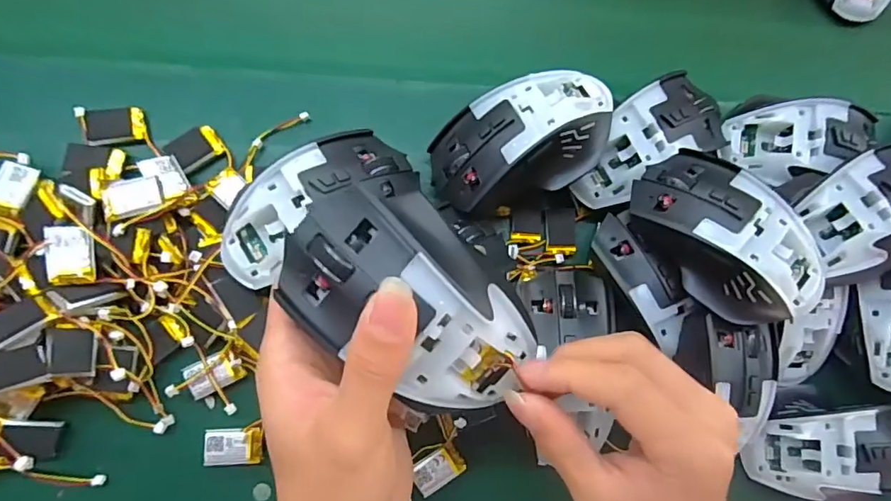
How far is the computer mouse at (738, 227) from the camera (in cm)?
29.7
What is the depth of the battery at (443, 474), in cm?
31.5
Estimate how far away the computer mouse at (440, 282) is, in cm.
21.6
